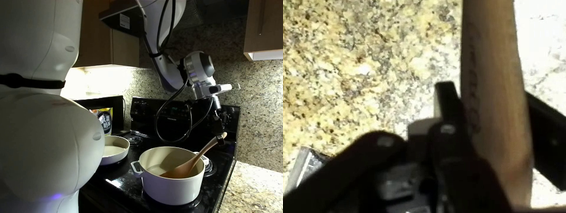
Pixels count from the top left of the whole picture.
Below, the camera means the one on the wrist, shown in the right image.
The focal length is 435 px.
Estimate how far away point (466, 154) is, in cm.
11.2
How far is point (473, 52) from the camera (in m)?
0.147
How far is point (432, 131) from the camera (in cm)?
12.7
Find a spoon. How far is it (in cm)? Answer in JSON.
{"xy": [488, 5], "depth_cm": 14.7}
